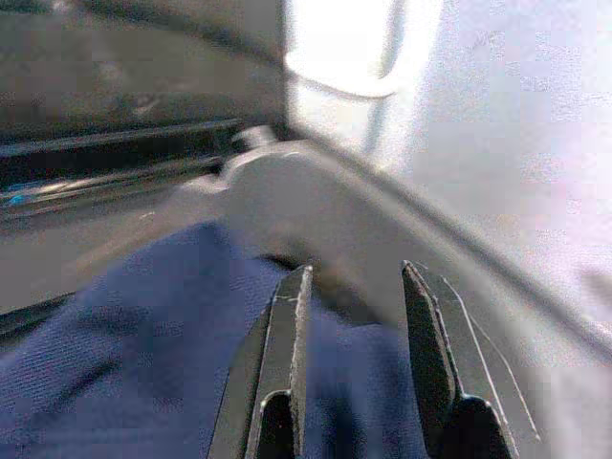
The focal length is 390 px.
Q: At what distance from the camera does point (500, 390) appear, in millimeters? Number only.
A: 66
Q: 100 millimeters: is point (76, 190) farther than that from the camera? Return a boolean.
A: True
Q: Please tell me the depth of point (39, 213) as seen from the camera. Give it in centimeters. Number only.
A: 23.9
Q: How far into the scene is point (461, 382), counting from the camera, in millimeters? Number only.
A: 67
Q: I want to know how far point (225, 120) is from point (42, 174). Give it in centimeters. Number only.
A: 12.5
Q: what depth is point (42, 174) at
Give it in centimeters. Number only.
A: 24.1
